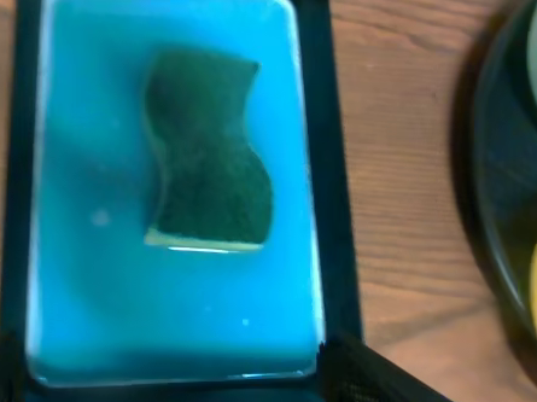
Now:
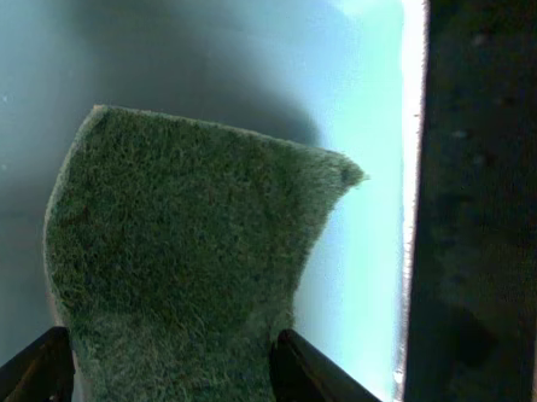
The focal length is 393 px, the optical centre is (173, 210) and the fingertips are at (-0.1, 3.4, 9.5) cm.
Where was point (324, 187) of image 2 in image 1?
[245, 75]
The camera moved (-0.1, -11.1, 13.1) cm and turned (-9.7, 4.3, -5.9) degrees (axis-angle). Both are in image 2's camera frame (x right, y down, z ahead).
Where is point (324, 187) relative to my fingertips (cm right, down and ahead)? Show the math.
Match in image 1: (245, 75)
Lens distortion: small
Corrected for the turn = (245, 75) rotated by (9.7, -4.3, 5.9) degrees = (237, 5)
Parallax in y = 5 − 187 = -182 px
Pixels from centre = 5 − 210 = -205 px
Depth = (focal length × move down − pixels from centre × move ahead) ÷ parallax = (393 × (-11.1) − (-205) × 13.1) ÷ (-182) = (-4362.3 − (-2685.5)) ÷ (-182) = -1676.8 ÷ (-182) = 9.2 cm
Right of the camera = (x − centre x) × depth ÷ focal length = (324 − 173) × 9.2 ÷ 393 = 3.5 cm
Down from the camera = (y − centre y) × depth ÷ focal length = (187 − 210) × 9.2 ÷ 393 = -0.5 cm
Offset = (right, down, depth) − fingertips = (3.5, -0.5, 9.2) − (-0.1, 3.4, 9.5) = (3.6, -3.9, -0.3) cm
If I closed now, would that point be between the fingertips? no
